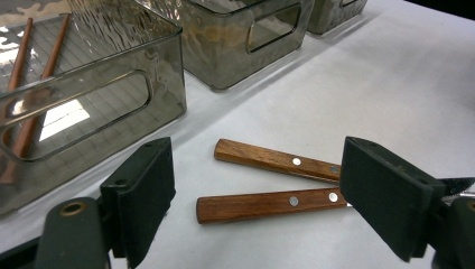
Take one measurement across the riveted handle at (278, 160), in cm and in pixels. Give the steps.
Physical span: about 1.5 cm
Edge pixels: (276, 171), (280, 151)
Span in the image = sqrt((280 - 276)^2 + (171 - 151)^2) = 20 px
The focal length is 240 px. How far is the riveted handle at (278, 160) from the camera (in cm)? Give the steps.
Distance = focal length * physical span / span in the image = 240 * 1.5 / 20 = 18.0 cm
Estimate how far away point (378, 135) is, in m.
0.220
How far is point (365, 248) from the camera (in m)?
0.153
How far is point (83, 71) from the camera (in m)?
0.129
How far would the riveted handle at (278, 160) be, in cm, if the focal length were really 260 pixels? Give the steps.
Distance = focal length * physical span / span in the image = 260 * 1.5 / 20 = 19.5 cm
